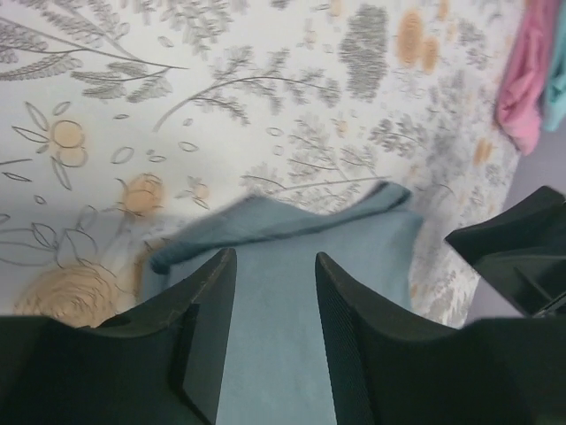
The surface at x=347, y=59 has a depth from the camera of 8.8 in.
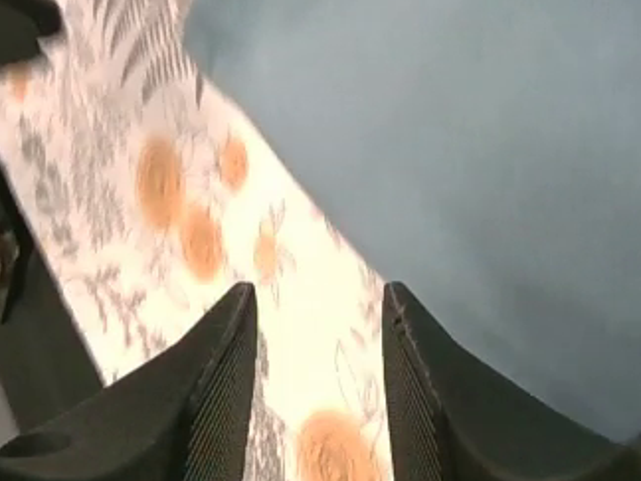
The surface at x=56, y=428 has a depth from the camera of 3.2 in.
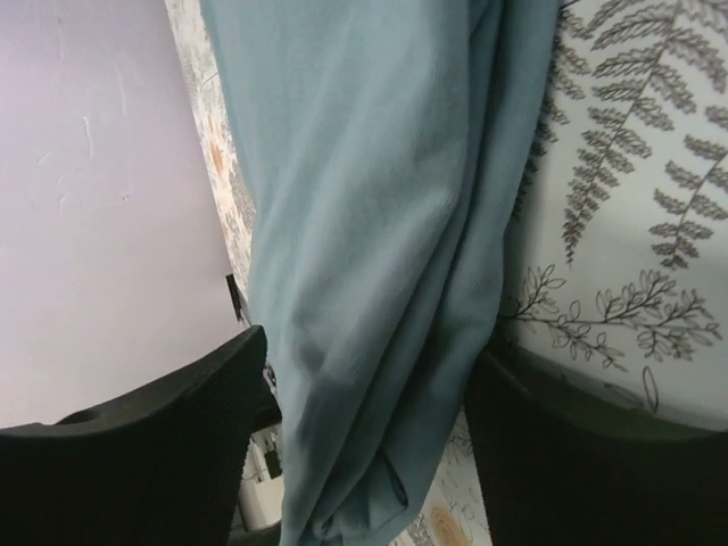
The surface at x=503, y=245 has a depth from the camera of 4.7 in.
